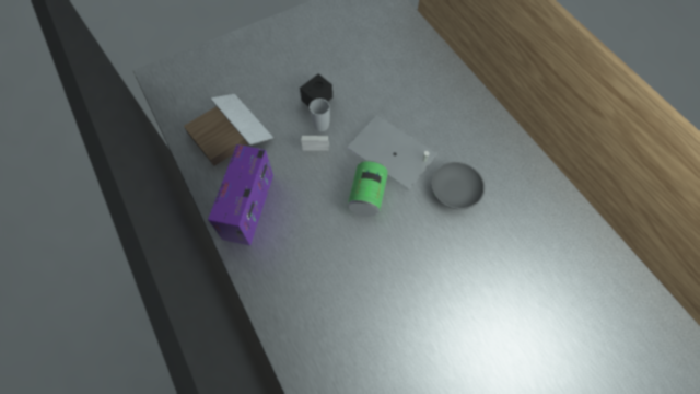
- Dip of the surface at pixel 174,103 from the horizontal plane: 0 degrees
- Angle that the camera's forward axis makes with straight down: 26 degrees
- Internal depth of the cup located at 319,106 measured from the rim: 2.8 in
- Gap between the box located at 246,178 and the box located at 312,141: 3.9 in
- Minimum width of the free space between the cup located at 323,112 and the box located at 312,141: 1.6 in
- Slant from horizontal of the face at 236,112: 27 degrees
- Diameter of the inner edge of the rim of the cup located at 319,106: 1.8 in
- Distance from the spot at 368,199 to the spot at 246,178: 10.3 in
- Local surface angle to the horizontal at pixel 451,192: 0 degrees
